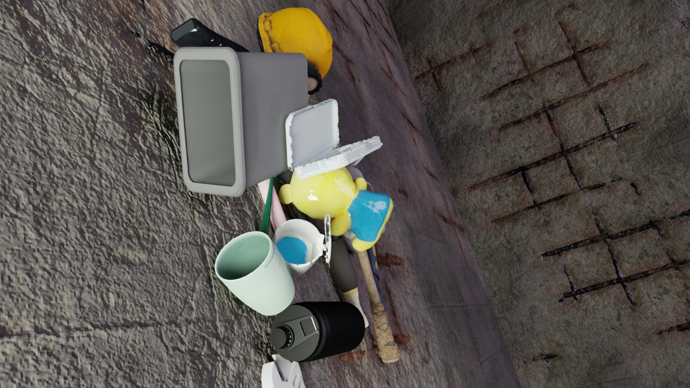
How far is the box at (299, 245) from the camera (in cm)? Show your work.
Edges: (297, 219), (297, 276)
Real size across the line of sight ≈ 8.6 cm
Size in pixels = 276 - 219 = 57 px
Focal length ≈ 490 px
Distance = focal length · real size / size in pixels = 490 · 8.6 / 57 = 73.9 cm
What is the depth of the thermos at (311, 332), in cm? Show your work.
Edges: (270, 333), (364, 332)
Real size across the line of sight ≈ 14.6 cm
Size in pixels = √((364 - 270)² + (333 - 332)²) = 94 px
Distance = focal length · real size / size in pixels = 490 · 14.6 / 94 = 76.1 cm
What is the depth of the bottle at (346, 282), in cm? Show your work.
Edges: (334, 239), (365, 327)
Real size across the line of sight ≈ 18.9 cm
Size in pixels = √((365 - 334)² + (327 - 239)²) = 93 px
Distance = focal length · real size / size in pixels = 490 · 18.9 / 93 = 99.6 cm
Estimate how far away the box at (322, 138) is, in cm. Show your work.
Edges: (287, 166), (379, 136)
Real size across the line of sight ≈ 16.0 cm
Size in pixels = √((379 - 287)² + (166 - 136)²) = 97 px
Distance = focal length · real size / size in pixels = 490 · 16.0 / 97 = 80.8 cm
